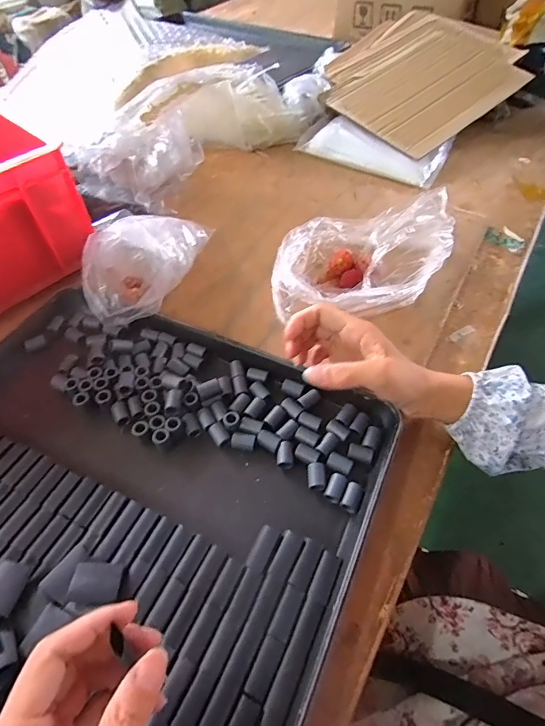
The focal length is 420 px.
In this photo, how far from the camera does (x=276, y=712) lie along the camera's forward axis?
255 millimetres

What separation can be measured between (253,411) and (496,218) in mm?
483

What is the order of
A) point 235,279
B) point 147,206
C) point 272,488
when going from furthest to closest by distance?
1. point 147,206
2. point 235,279
3. point 272,488

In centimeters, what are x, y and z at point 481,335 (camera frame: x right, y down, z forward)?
(23.6, -3.1, 46.5)

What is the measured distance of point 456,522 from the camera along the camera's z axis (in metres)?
1.10

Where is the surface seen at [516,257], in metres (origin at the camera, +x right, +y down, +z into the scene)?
(0.323, -0.141, 0.542)

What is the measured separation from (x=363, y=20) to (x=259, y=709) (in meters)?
1.36

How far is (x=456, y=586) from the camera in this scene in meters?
0.45

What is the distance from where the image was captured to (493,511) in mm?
1043

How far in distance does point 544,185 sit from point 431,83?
1.151ft

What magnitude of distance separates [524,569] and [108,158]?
122.3 centimetres

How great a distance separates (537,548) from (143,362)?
3.445 feet

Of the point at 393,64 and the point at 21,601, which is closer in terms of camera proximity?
the point at 21,601

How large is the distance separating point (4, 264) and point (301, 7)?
1396 mm

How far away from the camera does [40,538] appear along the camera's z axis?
1.048 feet

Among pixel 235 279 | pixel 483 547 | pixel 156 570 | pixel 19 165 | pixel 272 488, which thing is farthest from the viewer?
pixel 483 547

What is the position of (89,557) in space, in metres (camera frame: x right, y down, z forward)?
(-0.132, 0.140, 0.308)

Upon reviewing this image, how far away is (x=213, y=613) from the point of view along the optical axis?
286 millimetres

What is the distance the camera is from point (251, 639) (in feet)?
0.91

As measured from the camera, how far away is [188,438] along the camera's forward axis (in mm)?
376

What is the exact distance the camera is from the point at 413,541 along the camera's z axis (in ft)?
1.11

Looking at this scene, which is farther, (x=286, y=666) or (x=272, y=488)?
(x=272, y=488)
